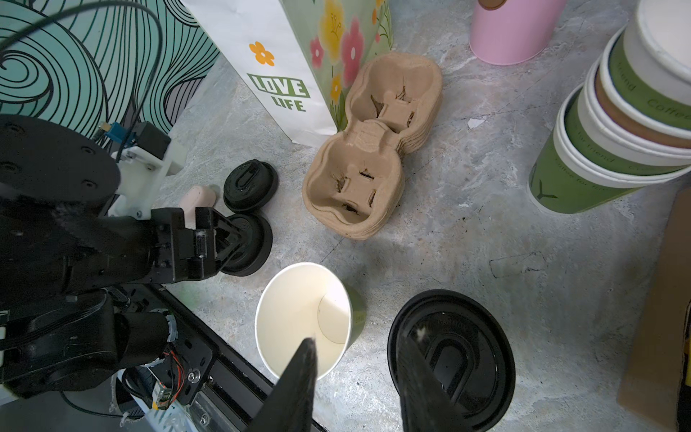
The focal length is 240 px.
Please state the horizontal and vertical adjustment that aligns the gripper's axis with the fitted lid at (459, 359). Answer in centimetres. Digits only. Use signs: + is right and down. [7.3, 7.1]
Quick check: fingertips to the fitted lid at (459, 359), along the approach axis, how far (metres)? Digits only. 0.044
